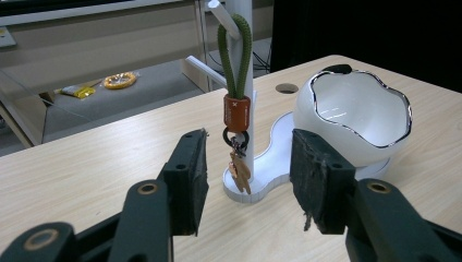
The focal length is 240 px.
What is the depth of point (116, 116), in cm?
172.2
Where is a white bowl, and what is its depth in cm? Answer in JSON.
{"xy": [355, 111], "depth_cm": 33.6}
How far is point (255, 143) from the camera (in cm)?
37.4
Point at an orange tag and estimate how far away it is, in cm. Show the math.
Location: (236, 106)
Opposite edges: (223, 114), (248, 114)
Size in the image = 248 - 223 = 25 px
Actual size: about 2.3 cm
Depth = focal length * actual size / size in the image = 240 * 2.3 / 25 = 22.1 cm
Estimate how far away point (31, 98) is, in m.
1.59
